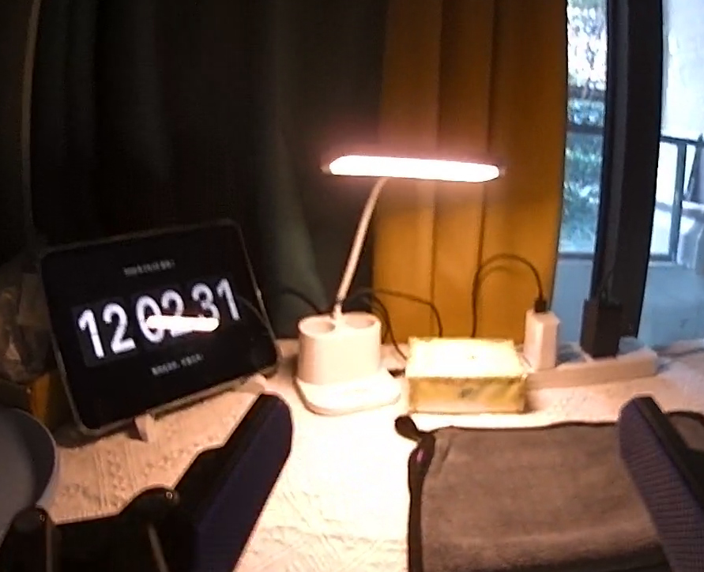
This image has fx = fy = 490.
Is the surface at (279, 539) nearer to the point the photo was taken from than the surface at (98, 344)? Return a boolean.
true
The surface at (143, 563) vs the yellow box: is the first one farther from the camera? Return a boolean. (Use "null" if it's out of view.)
false
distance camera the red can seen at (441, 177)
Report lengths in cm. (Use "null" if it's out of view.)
null
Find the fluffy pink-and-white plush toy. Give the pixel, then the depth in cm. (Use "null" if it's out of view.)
null
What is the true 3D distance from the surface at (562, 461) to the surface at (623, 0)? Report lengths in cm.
73.8 cm
